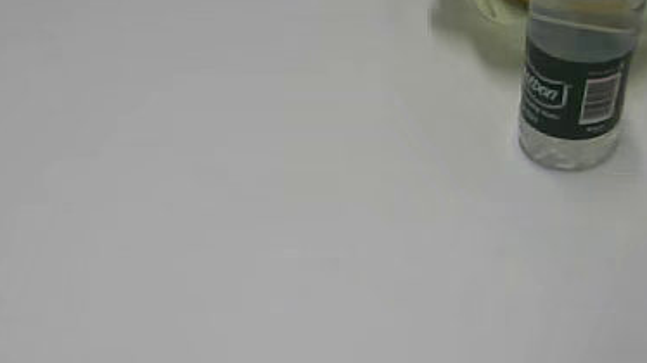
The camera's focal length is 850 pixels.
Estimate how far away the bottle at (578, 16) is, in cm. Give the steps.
Physical size: about 5.8 cm
Edges: (529, 7), (641, 28)
Apparent size = sqrt((641 - 529)^2 + (28 - 7)^2) = 114 px
Distance from the camera = focal length * physical size / apparent size = 850 * 5.8 / 114 = 43.2 cm
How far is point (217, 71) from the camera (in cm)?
56.6
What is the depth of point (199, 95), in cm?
54.9
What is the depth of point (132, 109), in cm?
54.2
